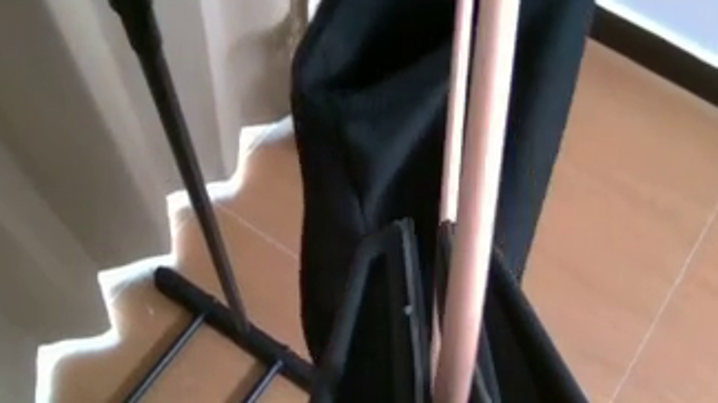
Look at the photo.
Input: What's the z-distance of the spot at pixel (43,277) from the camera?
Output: 39.0 inches
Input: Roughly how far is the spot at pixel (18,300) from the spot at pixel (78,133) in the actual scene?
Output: 10.9 inches
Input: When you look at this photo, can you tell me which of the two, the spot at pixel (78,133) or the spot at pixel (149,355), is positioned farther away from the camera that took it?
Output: the spot at pixel (149,355)
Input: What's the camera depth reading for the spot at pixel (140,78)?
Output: 40.4 inches
